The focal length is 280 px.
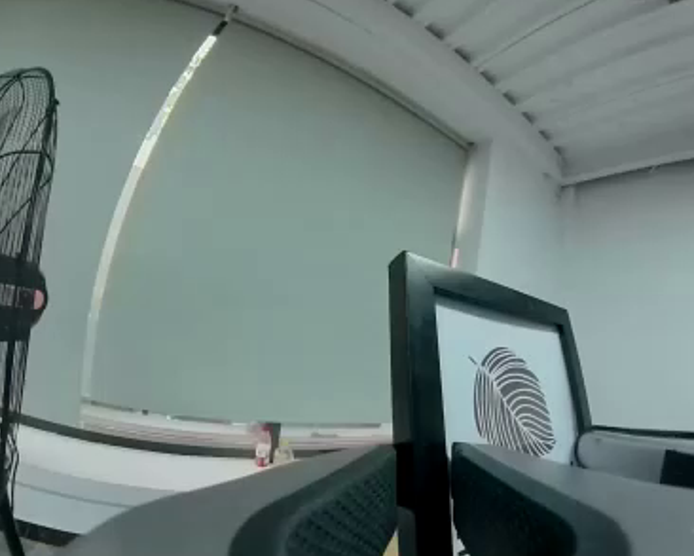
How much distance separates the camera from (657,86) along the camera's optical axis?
1.116m

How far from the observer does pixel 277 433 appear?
1.450 m

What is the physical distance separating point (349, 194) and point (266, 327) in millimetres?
888

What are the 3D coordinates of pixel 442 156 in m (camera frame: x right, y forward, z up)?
(0.689, 2.033, 0.946)

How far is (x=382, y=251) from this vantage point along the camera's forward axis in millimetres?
1782

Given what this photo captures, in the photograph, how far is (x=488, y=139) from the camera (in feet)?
6.652

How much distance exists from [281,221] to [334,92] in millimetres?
920

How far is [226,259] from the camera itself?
144.7 cm

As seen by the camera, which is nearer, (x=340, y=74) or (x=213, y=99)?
(x=213, y=99)

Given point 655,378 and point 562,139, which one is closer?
point 655,378

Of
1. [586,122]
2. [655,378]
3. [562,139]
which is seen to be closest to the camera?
[655,378]

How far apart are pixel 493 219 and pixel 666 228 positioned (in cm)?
159.8

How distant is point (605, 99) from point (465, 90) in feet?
3.904

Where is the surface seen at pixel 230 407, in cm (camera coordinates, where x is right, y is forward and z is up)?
(-61.3, 138.4, -63.0)

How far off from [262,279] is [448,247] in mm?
1280

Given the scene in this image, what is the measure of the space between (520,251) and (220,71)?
2.382 metres

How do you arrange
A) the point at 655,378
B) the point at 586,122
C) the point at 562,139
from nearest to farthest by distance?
1. the point at 655,378
2. the point at 586,122
3. the point at 562,139

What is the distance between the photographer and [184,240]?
4.527 ft

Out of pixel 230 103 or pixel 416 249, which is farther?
pixel 416 249

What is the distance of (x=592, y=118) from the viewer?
5.611ft

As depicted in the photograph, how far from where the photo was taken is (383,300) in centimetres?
175.9

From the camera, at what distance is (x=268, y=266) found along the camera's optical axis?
1.523 m

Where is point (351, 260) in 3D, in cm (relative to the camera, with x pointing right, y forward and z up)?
(2.6, 170.0, 10.0)
